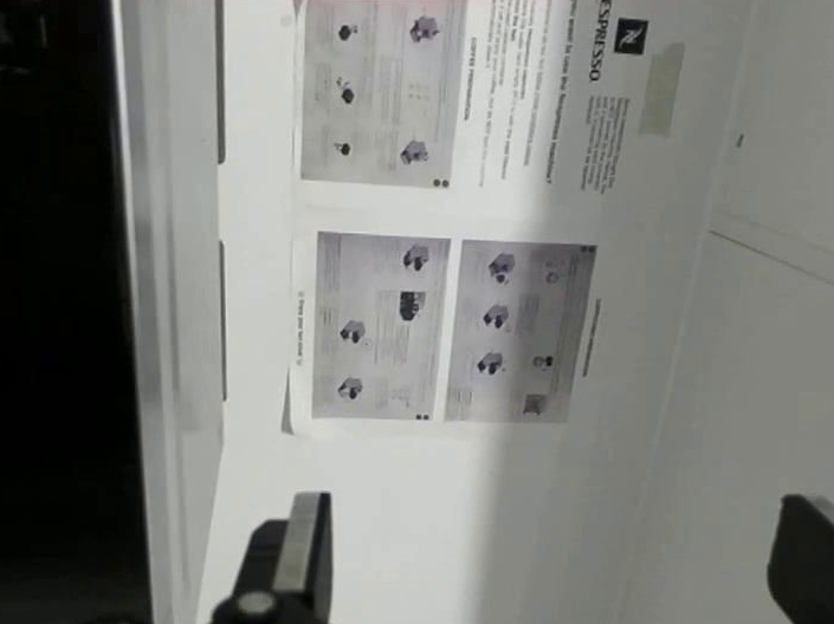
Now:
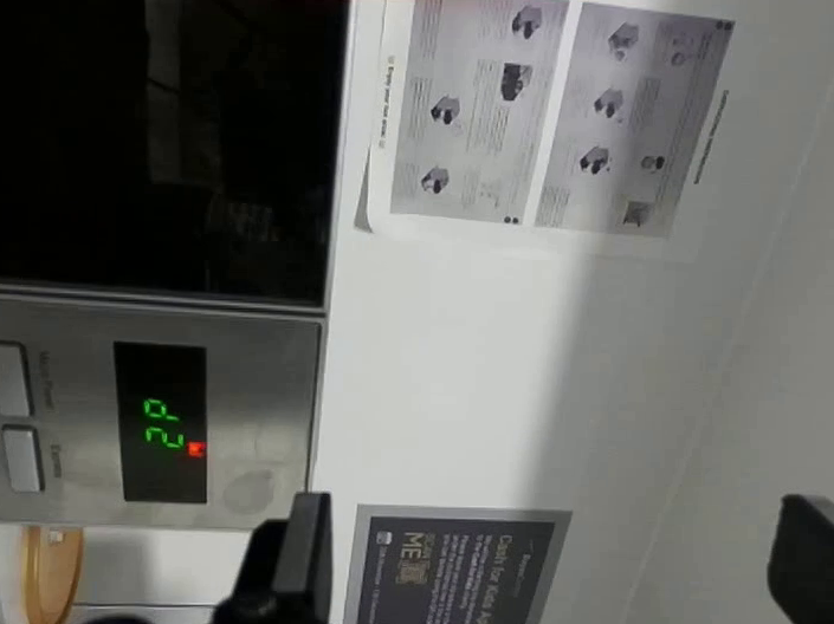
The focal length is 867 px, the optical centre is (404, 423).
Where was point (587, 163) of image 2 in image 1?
[484, 366]
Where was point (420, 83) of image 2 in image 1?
[328, 311]
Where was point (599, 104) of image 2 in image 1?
[488, 318]
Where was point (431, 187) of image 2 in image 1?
[347, 394]
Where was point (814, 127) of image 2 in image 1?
[680, 324]
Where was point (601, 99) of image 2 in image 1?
[489, 314]
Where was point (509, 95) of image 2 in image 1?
[407, 316]
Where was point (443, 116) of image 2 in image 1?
[351, 336]
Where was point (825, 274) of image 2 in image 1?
[700, 456]
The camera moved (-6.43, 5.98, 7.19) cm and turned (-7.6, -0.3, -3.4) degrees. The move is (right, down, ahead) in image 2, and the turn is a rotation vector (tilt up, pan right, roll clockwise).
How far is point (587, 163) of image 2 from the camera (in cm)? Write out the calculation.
Match in image 1: (484, 366)
Lens distortion: small
With the camera's turn undone = (484, 366) rotated by (7.6, 0.3, 3.4) degrees = (497, 254)
Shift in y = 254 - 163 = 91 px
Pixels from centre = 254 - 423 = -169 px
Depth = (focal length * move down - pixels from centre * move ahead) / shift = (867 * 5.98 - (-169) * 7.19) / 91 = (5184.66 - (-1215.11)) / 91 = 6399.77 / 91 = 70.3 cm
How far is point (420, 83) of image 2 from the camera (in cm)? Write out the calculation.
Match in image 1: (328, 311)
Lens distortion: small
With the camera's turn undone = (328, 311) rotated by (7.6, 0.3, 3.4) degrees = (341, 187)
Shift in y = 187 - 83 = 104 px
Pixels from centre = 187 - 423 = -236 px
Depth = (focal length * move down - pixels from centre * move ahead) / shift = (867 * 5.98 - (-236) * 7.19) / 104 = (5184.66 - (-1696.84)) / 104 = 6881.5 / 104 = 66.2 cm
